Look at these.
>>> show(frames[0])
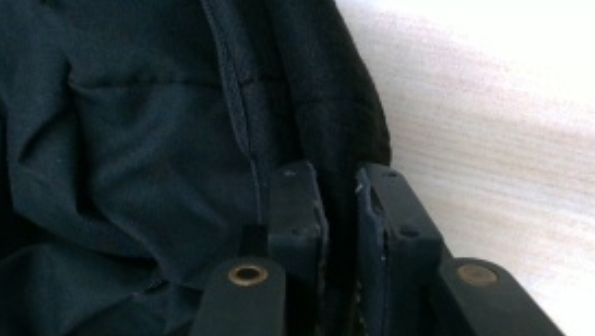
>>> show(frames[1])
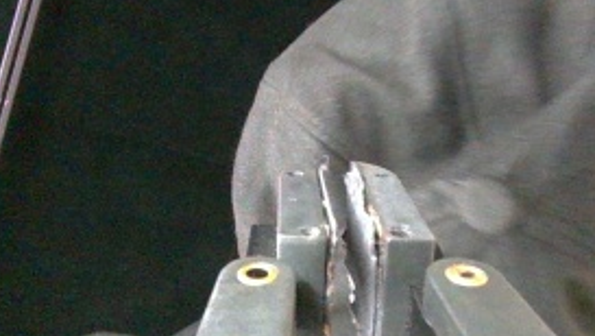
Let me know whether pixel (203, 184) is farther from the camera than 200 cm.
no
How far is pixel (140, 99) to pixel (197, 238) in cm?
39.5
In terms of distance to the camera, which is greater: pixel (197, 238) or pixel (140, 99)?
pixel (197, 238)
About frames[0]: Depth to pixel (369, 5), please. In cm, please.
15.9
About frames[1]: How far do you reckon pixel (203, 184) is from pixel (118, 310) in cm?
39.8
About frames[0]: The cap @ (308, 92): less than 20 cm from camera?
yes
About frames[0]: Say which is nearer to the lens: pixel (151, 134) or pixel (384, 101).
pixel (151, 134)
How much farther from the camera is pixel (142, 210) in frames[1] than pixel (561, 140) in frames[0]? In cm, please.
99.4
